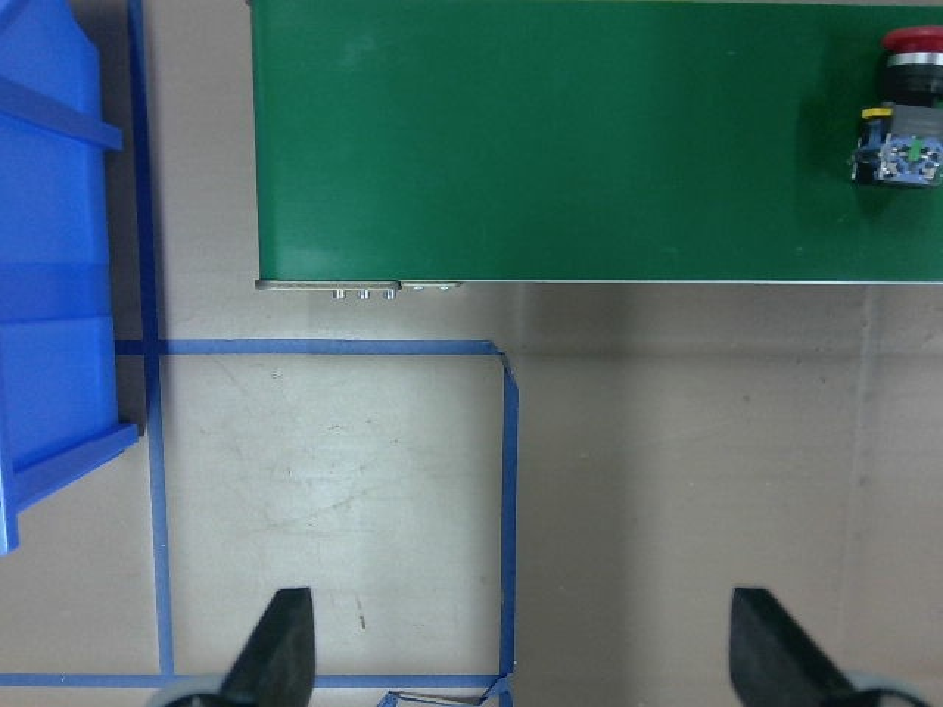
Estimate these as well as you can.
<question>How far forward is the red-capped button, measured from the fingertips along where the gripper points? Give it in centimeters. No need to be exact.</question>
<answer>23 cm</answer>
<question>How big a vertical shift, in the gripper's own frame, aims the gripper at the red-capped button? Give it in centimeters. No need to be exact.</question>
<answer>up by 20 cm</answer>
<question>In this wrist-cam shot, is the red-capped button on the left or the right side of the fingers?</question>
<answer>right</answer>
